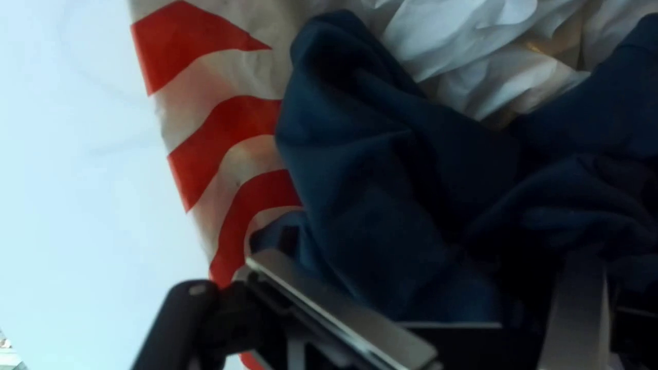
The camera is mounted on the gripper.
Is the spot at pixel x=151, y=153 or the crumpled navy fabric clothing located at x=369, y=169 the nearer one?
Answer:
The crumpled navy fabric clothing located at x=369, y=169
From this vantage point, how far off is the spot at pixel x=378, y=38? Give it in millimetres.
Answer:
150 mm
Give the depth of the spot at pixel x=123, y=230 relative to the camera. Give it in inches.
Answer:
11.9 in
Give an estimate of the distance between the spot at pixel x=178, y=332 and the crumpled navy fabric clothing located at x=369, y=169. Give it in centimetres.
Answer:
7.8 cm
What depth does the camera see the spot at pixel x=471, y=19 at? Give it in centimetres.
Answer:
13.2 cm
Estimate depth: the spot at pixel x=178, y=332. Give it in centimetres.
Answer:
8.7 cm
